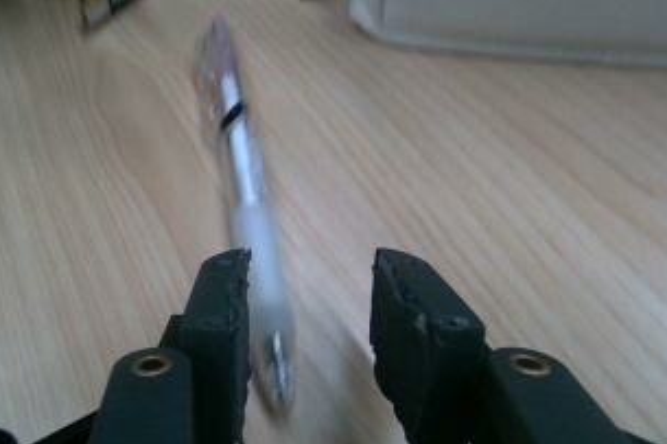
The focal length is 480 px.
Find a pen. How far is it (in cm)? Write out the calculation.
Position in the image: (248, 206)
Opposite edges: (227, 221), (270, 212)
Size in pixels = sqrt((270 - 227)^2 + (221 - 212)^2) = 44 px
Physical size: about 1.3 cm
Depth = focal length * physical size / size in pixels = 480 * 1.3 / 44 = 14.2 cm
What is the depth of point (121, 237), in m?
0.135
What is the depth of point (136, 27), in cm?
19.2
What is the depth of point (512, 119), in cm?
16.4
